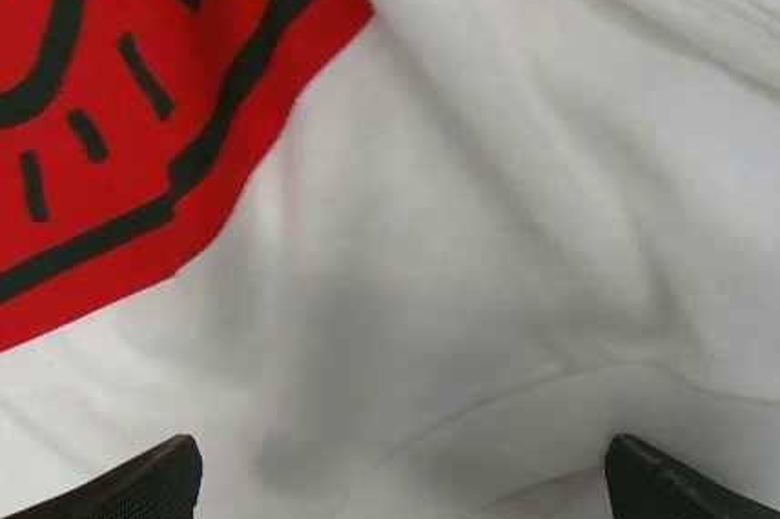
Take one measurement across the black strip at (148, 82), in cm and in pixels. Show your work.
True size ≈ 1.8 cm
Edge pixels: (121, 39), (169, 115)
Size in the image = √((169 - 121)² + (115 - 39)²) = 90 px
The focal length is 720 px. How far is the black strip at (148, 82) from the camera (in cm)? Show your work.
Distance = focal length × true size / size in the image = 720 × 1.8 / 90 = 14.4 cm
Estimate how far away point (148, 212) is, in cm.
16.3
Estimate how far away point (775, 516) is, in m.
0.098
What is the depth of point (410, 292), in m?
0.152
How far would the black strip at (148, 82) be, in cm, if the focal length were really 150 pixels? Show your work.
Distance = focal length × true size / size in the image = 150 × 1.8 / 90 = 3.0 cm
